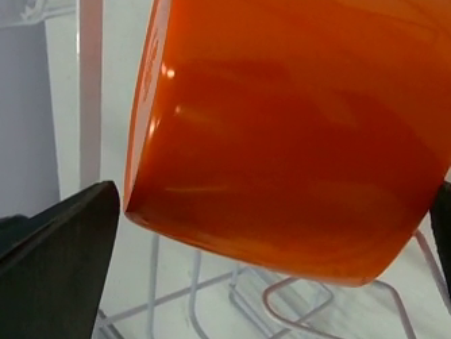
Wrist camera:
### In the direction the gripper is pointing, how far off is the orange faceted cup? [centimetres]
0.8 cm.

### By how much, and which way, is the orange faceted cup off to the side of the gripper? [centimetres]
0.9 cm right, approximately.

